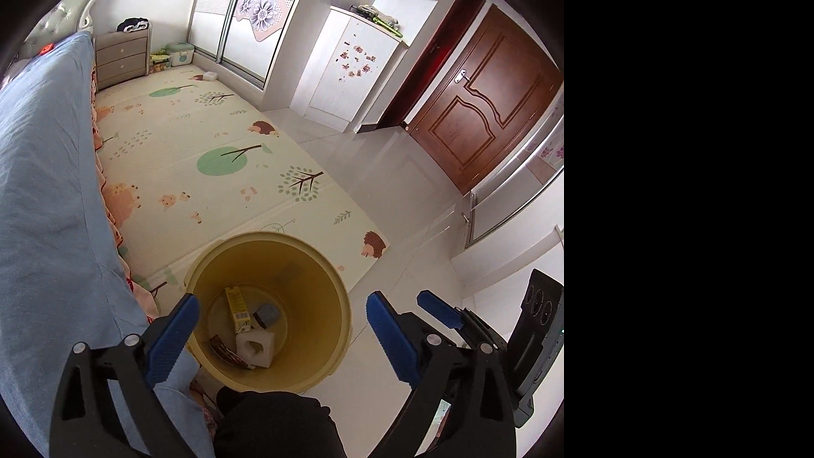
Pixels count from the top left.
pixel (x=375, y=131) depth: 1.472 metres.
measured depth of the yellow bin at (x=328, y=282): 0.401 metres.
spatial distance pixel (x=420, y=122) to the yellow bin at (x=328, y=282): 2.134 metres.
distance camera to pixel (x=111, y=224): 0.392 metres.
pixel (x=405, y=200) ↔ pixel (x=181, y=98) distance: 1.417 metres.
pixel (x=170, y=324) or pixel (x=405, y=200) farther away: Pixel (x=405, y=200).
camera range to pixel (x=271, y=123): 1.040 metres.
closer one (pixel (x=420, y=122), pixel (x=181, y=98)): Pixel (x=181, y=98).
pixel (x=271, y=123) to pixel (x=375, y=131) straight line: 0.932 metres.
